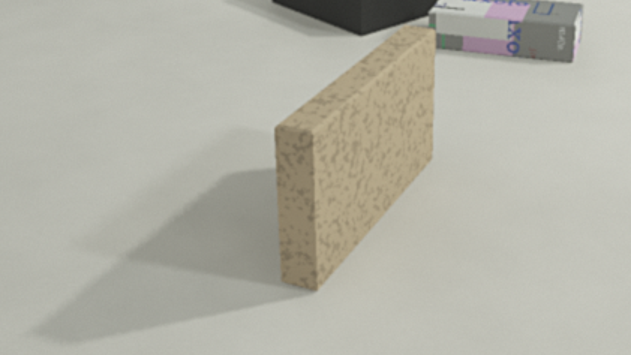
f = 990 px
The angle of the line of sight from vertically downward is 62°.
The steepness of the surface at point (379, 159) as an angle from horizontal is 90°.
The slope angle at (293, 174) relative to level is 90°.
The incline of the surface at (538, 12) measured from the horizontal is 0°.
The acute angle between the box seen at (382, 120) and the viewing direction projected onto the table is 28°.
